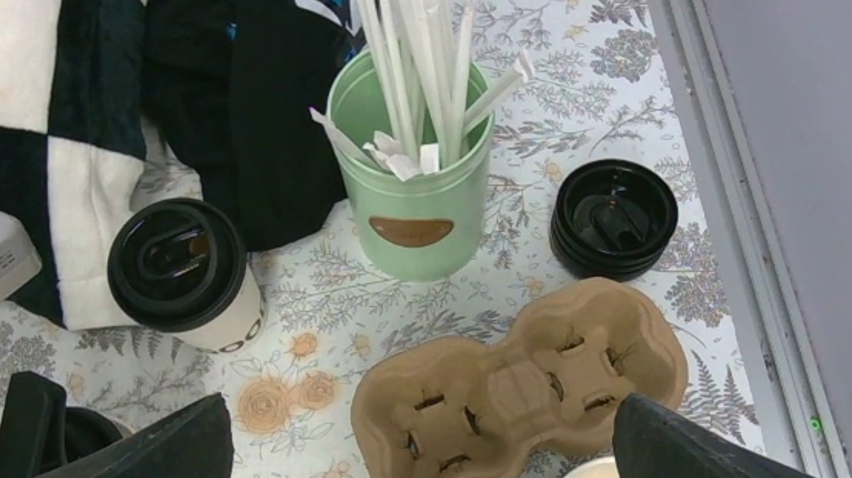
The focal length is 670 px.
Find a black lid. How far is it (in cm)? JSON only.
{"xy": [176, 266], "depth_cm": 41.9}
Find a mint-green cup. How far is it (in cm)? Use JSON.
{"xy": [420, 215], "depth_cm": 43.8}
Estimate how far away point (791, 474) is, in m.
0.097
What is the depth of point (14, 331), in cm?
53.9
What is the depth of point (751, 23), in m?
0.572
